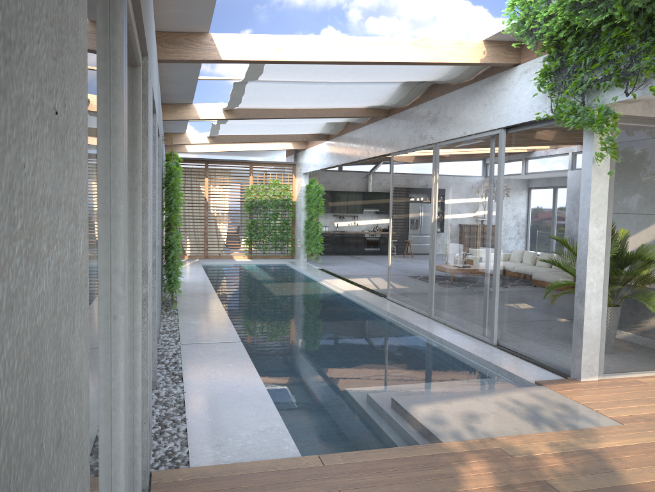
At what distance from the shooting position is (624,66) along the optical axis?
16.4 feet

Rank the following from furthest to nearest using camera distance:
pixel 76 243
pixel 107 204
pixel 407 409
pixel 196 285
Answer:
pixel 196 285 → pixel 407 409 → pixel 107 204 → pixel 76 243

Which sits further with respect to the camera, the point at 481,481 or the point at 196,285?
the point at 196,285

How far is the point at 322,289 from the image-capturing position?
40.2ft

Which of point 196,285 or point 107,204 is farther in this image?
point 196,285

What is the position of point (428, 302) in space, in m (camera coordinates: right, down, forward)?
(1.61, 0.90, 9.01)

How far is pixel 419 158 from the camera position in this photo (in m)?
9.37

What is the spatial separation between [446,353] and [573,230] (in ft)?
7.06

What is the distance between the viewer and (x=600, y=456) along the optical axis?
3.93 meters

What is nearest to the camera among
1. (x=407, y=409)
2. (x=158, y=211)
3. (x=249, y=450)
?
(x=249, y=450)

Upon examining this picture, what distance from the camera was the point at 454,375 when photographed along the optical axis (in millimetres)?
6080

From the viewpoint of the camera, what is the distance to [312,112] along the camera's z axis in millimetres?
10340

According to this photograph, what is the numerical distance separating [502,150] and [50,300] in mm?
7043

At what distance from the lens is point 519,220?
22.5ft

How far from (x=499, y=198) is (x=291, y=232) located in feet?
39.4

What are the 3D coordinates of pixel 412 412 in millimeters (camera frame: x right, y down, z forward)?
(706, 1382, 4725)

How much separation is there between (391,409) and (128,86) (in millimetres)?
3535

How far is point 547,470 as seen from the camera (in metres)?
3.70

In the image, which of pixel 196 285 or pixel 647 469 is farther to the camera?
pixel 196 285

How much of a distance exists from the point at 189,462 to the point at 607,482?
2.67m

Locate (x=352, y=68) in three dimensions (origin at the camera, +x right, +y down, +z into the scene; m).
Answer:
(0.31, -2.20, 7.03)

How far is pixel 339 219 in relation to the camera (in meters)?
20.8

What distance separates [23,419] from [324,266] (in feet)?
52.6
